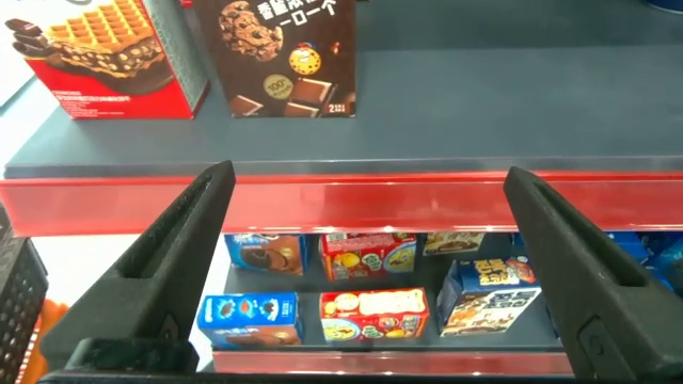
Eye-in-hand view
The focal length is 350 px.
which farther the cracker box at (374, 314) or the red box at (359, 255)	The red box
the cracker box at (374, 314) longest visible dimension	140 mm
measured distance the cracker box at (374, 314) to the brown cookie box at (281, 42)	359 mm
